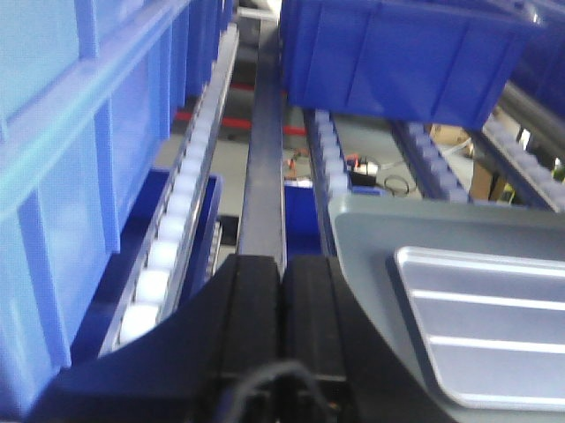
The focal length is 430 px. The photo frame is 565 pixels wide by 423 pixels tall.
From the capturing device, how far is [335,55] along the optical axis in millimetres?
597

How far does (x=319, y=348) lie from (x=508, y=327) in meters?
0.332

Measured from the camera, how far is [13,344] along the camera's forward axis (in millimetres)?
210

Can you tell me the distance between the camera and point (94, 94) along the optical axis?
0.247 metres

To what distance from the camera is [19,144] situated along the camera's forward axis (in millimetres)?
185

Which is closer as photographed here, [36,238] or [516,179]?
[36,238]

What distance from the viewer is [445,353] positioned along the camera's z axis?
1.037 feet

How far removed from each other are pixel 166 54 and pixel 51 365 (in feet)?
1.049

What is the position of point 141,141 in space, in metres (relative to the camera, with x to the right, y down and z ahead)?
(-0.131, -0.049, 0.436)

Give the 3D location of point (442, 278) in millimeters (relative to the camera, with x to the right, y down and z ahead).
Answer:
(148, 76, 382)

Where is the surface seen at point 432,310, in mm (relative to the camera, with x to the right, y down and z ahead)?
(126, 95, 348)

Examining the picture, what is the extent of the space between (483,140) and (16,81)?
0.665 metres

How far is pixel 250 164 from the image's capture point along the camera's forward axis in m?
0.490

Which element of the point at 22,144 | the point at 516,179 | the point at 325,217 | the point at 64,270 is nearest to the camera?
the point at 22,144

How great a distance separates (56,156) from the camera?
0.673ft

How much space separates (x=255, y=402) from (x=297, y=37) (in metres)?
0.568

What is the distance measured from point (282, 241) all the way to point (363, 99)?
0.329m

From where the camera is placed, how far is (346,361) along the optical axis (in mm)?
72

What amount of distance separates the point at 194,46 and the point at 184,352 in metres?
0.625

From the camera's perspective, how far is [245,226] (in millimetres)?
389

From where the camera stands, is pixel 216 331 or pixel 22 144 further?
pixel 22 144

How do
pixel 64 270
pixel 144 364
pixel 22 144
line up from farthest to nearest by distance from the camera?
pixel 64 270
pixel 22 144
pixel 144 364
